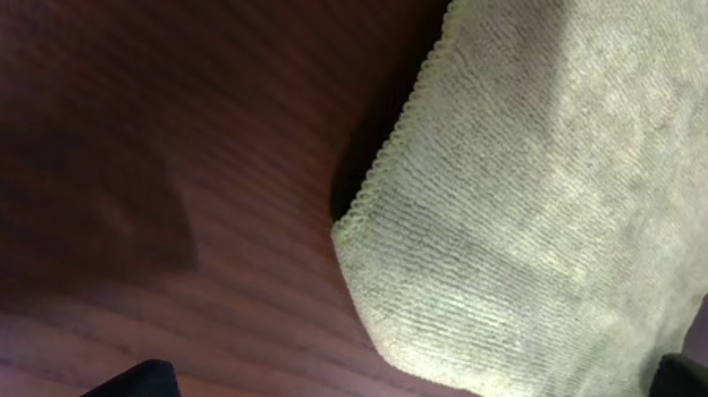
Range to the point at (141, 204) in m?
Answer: About 0.110 m
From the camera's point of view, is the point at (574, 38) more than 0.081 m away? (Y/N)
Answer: Y
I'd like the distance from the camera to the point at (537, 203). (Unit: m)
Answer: About 0.172 m
